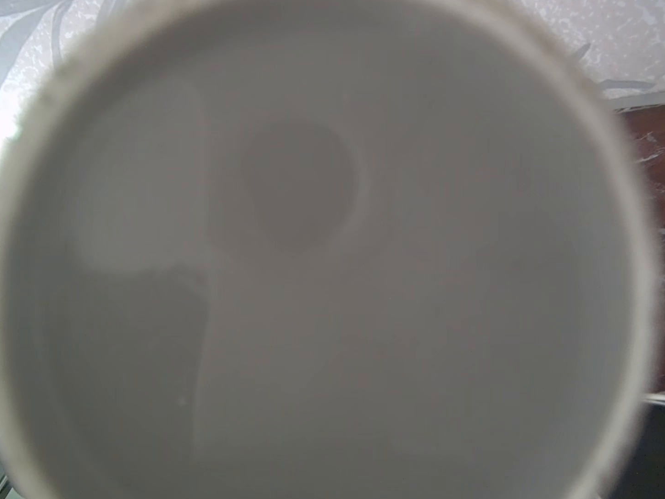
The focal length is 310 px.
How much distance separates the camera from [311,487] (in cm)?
6.9

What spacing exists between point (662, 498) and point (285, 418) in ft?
0.752

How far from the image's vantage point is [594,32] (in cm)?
49.2

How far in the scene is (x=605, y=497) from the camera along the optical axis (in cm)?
20.1

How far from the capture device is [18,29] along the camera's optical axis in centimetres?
47.2

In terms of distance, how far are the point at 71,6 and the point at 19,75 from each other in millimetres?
145

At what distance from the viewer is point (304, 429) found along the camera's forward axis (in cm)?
8.3

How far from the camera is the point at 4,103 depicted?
0.495 meters

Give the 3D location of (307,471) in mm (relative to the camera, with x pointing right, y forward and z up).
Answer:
(-6, 72, -49)

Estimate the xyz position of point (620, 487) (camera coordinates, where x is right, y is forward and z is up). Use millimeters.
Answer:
(170, 200, -132)

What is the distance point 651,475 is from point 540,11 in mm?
579

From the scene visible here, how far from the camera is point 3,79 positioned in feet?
1.595

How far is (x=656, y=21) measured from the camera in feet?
1.417

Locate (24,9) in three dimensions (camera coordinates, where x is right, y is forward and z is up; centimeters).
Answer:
(-50.7, 46.7, 37.1)

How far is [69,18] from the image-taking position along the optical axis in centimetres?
48.2

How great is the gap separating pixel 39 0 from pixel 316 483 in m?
0.758
